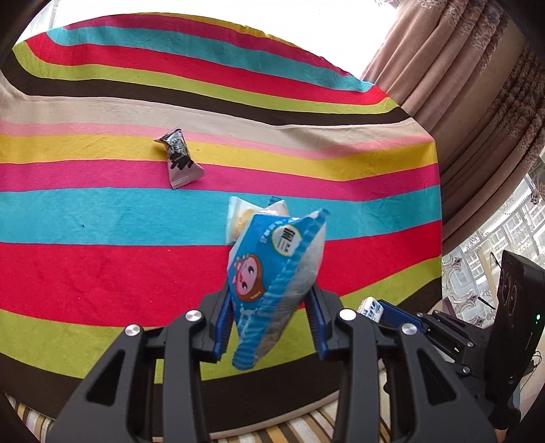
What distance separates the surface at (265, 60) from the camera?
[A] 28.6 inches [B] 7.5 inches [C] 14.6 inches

[C] 14.6 inches

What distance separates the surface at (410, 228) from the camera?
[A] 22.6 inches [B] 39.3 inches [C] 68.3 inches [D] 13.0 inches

[D] 13.0 inches

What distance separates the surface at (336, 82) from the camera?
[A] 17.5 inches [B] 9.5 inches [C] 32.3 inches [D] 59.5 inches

[A] 17.5 inches

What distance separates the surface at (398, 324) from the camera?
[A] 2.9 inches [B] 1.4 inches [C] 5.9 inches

[C] 5.9 inches

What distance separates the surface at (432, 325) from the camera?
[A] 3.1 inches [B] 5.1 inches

[B] 5.1 inches

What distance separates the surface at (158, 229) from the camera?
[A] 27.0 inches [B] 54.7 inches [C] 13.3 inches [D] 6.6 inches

[D] 6.6 inches

